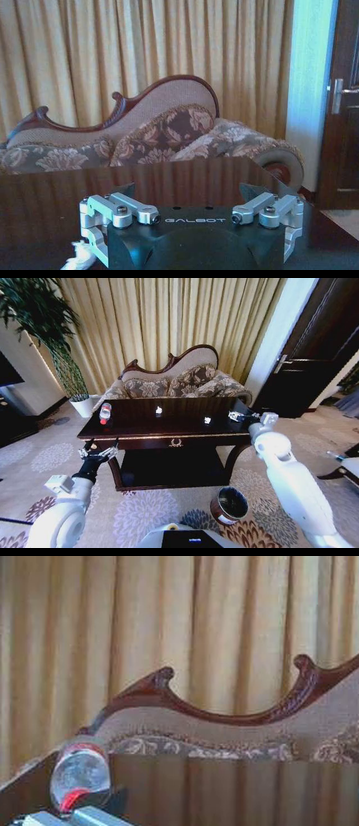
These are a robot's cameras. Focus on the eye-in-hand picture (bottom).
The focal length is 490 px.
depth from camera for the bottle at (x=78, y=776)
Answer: 52.9 cm
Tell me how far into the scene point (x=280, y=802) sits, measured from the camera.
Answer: 58.3 cm
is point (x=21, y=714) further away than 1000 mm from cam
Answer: Yes
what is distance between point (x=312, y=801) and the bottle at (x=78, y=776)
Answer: 28.0 cm
